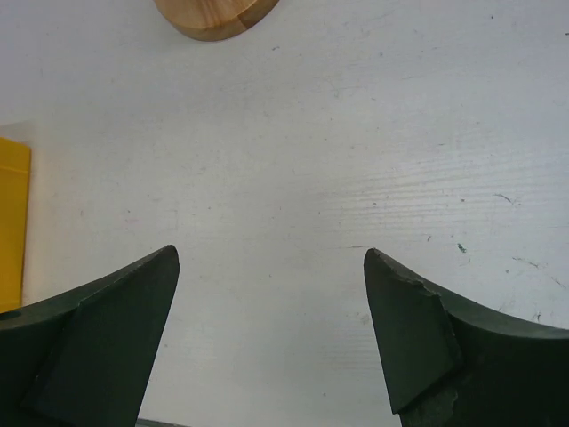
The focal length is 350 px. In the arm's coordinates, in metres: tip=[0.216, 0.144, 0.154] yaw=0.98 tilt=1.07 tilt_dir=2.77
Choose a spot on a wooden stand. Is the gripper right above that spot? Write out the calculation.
Wooden stand: at (204, 20)
Going straight down, the gripper lands at: (341, 262)
Error right in the image ~ -0.118 m
Error up in the image ~ 0.224 m
Image right, in the arm's axes = (cos(yaw), sin(yaw)) = (cos(0.98), sin(0.98)) = (0.557, 0.830)
Image up, in the arm's axes = (-sin(yaw), cos(yaw)) = (-0.830, 0.557)
Move = error right * image right + error up * image up = -0.118 * (0.557, 0.830) + 0.224 * (-0.830, 0.557) = (-0.252, 0.027) m
Goal = tip + move = (0.216, 0.144) + (-0.252, 0.027) = (-0.036, 0.171) m
Distance to move = sqrt((-0.252)**2 + 0.027**2) = 0.253 m
Lined up (within 0.02 m)? 0.253 >= 0.02, so no
